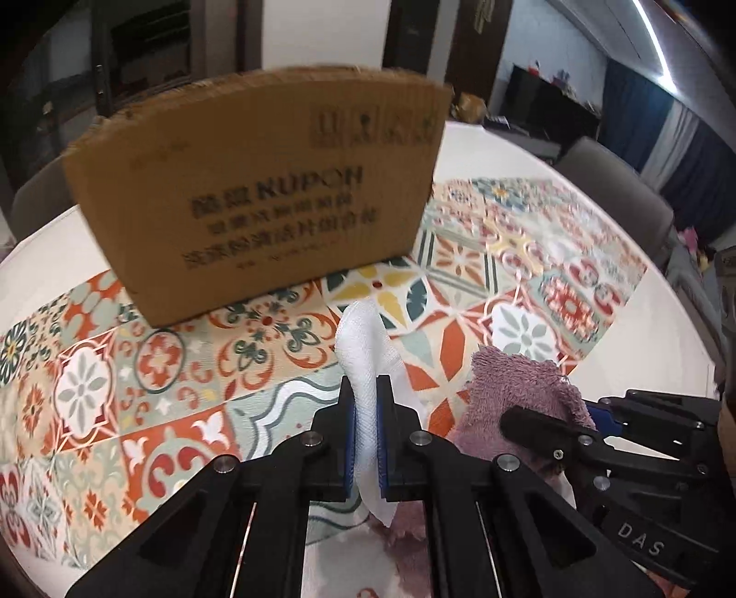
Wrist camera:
Input: For the log: distance between the white cloth at x=364, y=341 and the patterned mat at x=152, y=368?
Output: approx. 16.5 centimetres
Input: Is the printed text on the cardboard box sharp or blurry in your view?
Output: Blurry
Input: Could you estimate how far the point at x=405, y=429 is from the camera?
Output: approx. 8.6 centimetres
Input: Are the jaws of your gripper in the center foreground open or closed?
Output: Closed on a white cloth
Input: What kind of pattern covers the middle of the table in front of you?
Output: It has a colorful patchwork of floral and geometric tile designs.
